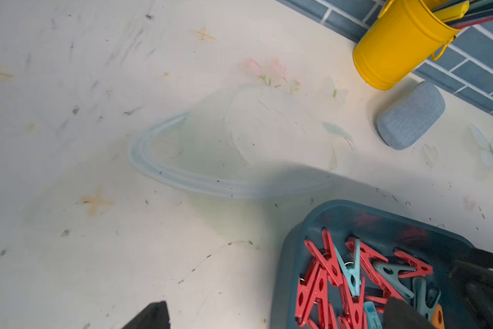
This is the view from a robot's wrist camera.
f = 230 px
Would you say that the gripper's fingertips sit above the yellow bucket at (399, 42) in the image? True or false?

False.

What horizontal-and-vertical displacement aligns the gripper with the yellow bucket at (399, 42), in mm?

167 mm right and 93 mm up should do it.

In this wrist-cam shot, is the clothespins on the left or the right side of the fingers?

From what I can see, right.

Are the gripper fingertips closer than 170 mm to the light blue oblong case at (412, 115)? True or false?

false

